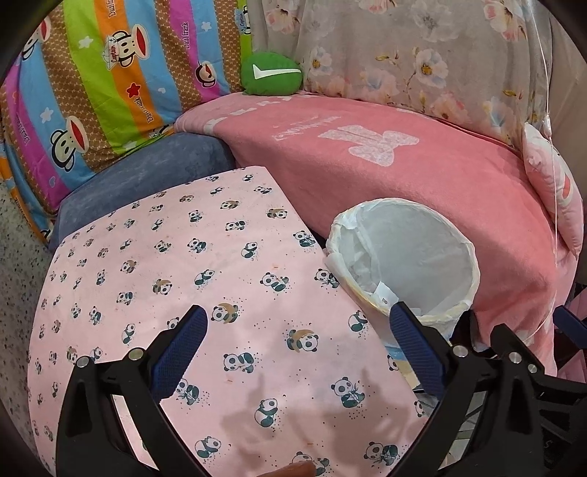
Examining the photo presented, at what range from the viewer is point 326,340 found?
0.758 feet

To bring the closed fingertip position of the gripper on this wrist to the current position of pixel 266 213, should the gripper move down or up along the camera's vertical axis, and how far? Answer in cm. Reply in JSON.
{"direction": "up", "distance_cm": 8.2}

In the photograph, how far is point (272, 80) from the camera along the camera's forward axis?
3.246 feet

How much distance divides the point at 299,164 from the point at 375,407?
1.650 feet

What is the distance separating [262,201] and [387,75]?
2.843 feet

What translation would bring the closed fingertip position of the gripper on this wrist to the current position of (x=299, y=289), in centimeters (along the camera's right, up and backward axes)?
(0.1, -2.7, -15.0)

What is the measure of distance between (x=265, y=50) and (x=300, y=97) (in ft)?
1.50

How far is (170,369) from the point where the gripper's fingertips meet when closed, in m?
0.08

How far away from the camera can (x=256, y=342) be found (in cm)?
23.1

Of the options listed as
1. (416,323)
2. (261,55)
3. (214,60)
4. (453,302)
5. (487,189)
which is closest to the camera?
(416,323)

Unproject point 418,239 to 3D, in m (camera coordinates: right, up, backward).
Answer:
(0.235, 0.003, -0.402)

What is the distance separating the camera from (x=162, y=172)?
0.62m

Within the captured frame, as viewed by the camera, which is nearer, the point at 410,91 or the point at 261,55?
the point at 410,91

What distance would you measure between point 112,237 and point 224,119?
1.944 feet

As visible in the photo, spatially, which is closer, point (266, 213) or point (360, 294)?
point (360, 294)

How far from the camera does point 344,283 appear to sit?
0.896 ft

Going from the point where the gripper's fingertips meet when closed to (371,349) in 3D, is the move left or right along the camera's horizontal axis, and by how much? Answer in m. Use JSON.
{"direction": "right", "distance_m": 0.080}

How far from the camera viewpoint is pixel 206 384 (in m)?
0.19

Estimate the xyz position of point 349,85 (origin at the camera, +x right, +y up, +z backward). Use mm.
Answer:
(256, 779, -920)

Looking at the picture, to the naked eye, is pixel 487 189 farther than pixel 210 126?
No

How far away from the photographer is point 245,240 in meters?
0.35

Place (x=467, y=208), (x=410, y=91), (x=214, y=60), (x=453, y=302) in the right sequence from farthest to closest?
1. (x=214, y=60)
2. (x=410, y=91)
3. (x=467, y=208)
4. (x=453, y=302)

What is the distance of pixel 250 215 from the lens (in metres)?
0.39

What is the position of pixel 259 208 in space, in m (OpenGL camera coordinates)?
(-0.071, 0.057, -0.402)

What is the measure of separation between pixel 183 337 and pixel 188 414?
0.18 metres

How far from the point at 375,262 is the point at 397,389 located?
314mm

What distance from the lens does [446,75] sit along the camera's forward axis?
56.7 centimetres
